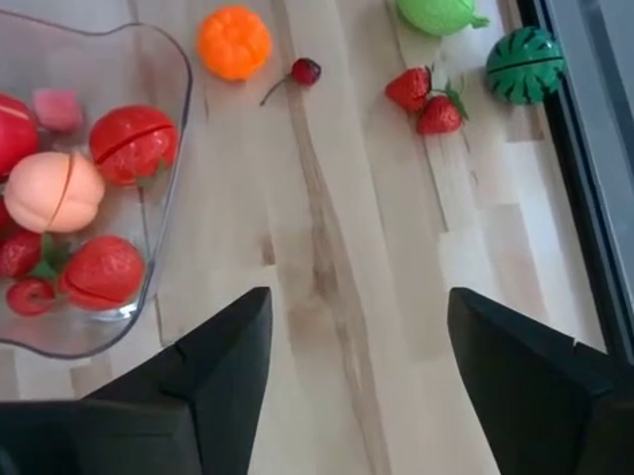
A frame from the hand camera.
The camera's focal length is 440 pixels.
how far till the fingertips are even with the dark green melon near x=525, y=65
A) 27.7 centimetres B) 129.7 centimetres C) 60.0 centimetres
A
how far till the fingertips are even with the cherry near x=303, y=71
A) 40.7 centimetres B) 26.5 centimetres
B
For a straight-on approach to the cherry near x=303, y=71, what lateral and vertical repositioning does the gripper need first?
A) left by 3.2 centimetres and up by 5.2 centimetres B) right by 3.2 centimetres and up by 5.2 centimetres C) left by 3.2 centimetres and down by 5.2 centimetres D) right by 3.2 centimetres and down by 5.2 centimetres
A
Which way, and how far, should the hand shift sideways to be centered on the dark green melon near x=525, y=65?
A) right by 14.5 centimetres B) left by 14.5 centimetres
A
Measure how far the dark green melon near x=525, y=65 sits above or below the gripper's centerline in the wrist view.
A) down by 5.8 centimetres B) up by 5.8 centimetres
B
